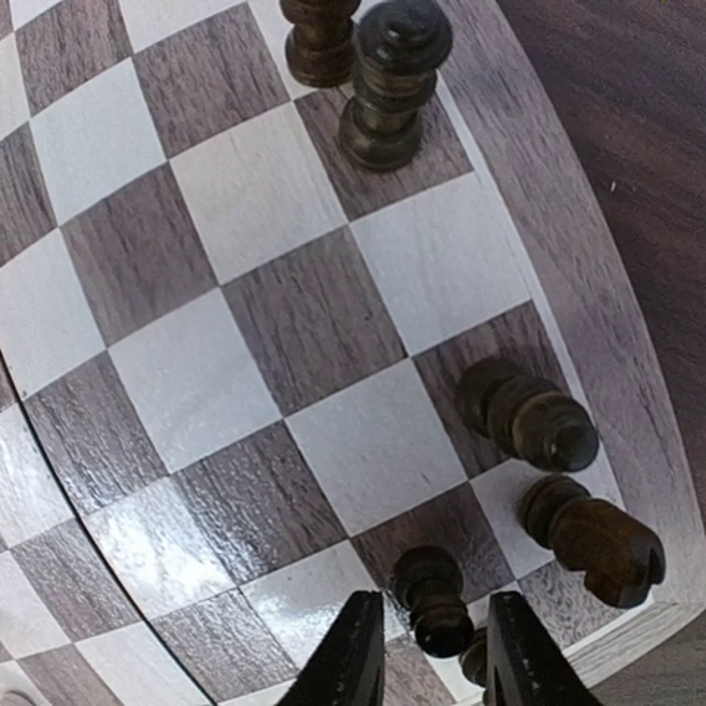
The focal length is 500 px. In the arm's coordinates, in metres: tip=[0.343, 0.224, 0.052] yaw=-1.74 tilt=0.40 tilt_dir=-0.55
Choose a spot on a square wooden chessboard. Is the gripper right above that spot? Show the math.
Square wooden chessboard: at (219, 327)
Going straight down, the gripper lands at: (436, 616)
Error right in the picture ~ -0.042 m
Error up in the picture ~ 0.060 m
Picture right, in the arm's axes = (cos(yaw), sin(yaw)) = (cos(-1.74), sin(-1.74)) = (-0.168, -0.986)
Picture up, in the arm's axes = (-sin(yaw), cos(yaw)) = (0.986, -0.168)
Move = error right * picture right + error up * picture up = -0.042 * (-0.168, -0.986) + 0.060 * (0.986, -0.168) = (0.066, 0.031) m
New position = tip + move = (0.343, 0.224) + (0.066, 0.031) = (0.409, 0.255) m
Distance to move = sqrt(0.066**2 + 0.031**2) = 0.073 m
Lined up (within 0.02 m)? 0.073 >= 0.02, so no
